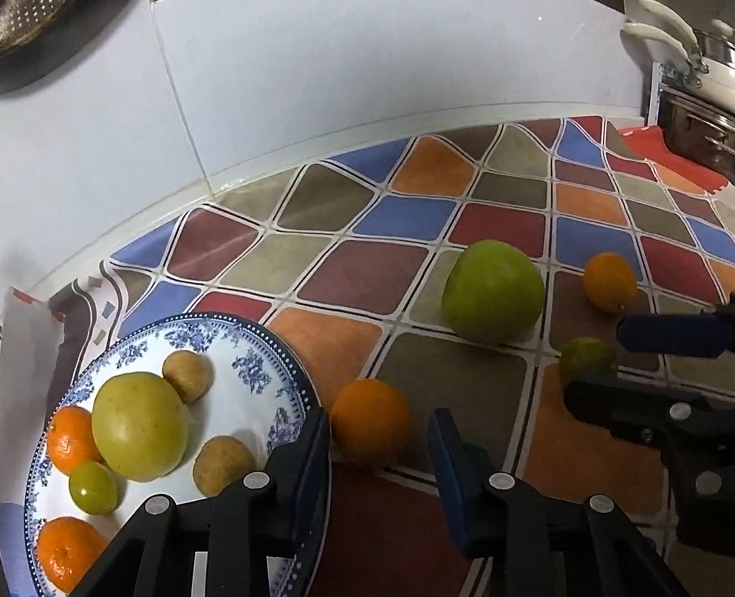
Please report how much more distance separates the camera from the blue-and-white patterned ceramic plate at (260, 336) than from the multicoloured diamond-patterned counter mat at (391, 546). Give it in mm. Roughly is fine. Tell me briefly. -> About 75mm.
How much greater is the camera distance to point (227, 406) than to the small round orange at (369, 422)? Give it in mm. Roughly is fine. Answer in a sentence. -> Point (227, 406) is farther by 39mm.
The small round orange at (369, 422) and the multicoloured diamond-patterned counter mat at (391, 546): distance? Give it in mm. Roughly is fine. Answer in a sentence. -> I'd say 49mm.
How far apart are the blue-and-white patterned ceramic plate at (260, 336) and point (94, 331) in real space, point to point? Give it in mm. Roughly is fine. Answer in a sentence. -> That's roughly 206mm.
